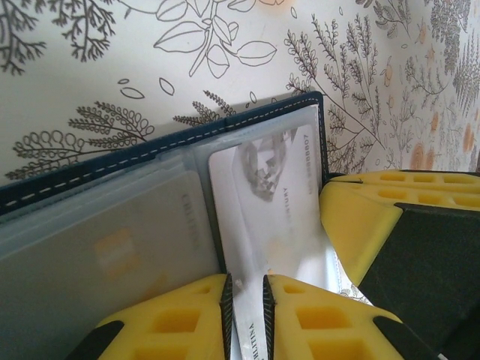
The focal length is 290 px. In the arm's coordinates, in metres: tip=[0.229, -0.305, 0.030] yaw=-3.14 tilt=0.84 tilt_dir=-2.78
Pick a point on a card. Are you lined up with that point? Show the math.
Card: at (262, 217)
Spot straight below the gripper: (234, 280)
Gap right in the image ≈ 0.015 m
Gap up in the image ≈ 0.018 m
Image right, in the arm's axes = (cos(yaw), sin(yaw)) = (cos(-3.14), sin(-3.14)) = (-1.000, -0.002)
Image up, in the arm's axes = (-sin(yaw), cos(yaw)) = (0.002, -1.000)
Move = gap right × image right + gap up × image up = 0.015 × (-1.000, -0.002) + 0.018 × (0.002, -1.000) = (-0.015, -0.018) m
Target = tip + move = (0.229, -0.305) + (-0.015, -0.018) = (0.214, -0.323) m
Length of the move = √((-0.015)² + (-0.018)²) = 0.023 m
Lined up (within 0.02 m)? 0.023 ≥ 0.02, so no
